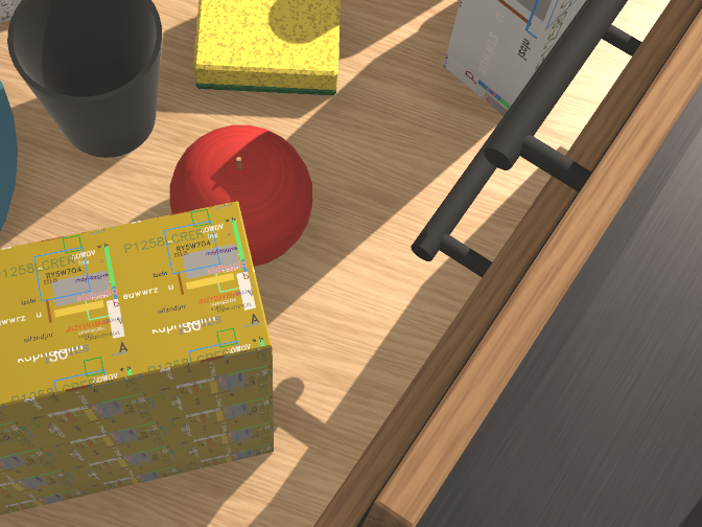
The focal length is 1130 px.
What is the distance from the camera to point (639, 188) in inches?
13.59

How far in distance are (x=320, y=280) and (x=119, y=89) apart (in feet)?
0.520

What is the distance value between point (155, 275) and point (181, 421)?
94 millimetres

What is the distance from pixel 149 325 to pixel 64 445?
9.7 centimetres

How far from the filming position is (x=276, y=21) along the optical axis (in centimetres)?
68.4

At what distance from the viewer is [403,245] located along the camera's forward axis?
2.185ft

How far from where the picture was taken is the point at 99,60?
677 millimetres

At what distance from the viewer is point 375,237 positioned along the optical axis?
0.666 m

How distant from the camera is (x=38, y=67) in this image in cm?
63.5

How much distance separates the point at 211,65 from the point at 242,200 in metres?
0.118

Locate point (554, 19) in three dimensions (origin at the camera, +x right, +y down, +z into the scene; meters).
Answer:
(0.111, -0.133, 0.617)

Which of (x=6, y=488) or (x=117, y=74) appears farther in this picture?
(x=117, y=74)

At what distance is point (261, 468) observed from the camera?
0.614 metres

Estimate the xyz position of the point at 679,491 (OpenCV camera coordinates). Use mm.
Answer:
(114, 79, 394)

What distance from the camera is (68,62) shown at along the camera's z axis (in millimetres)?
664

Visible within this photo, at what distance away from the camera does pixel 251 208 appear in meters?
0.594

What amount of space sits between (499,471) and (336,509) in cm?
5.8

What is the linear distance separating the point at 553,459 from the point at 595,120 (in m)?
0.143

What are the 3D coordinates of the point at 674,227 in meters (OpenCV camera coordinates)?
(0.123, -0.014, 0.430)
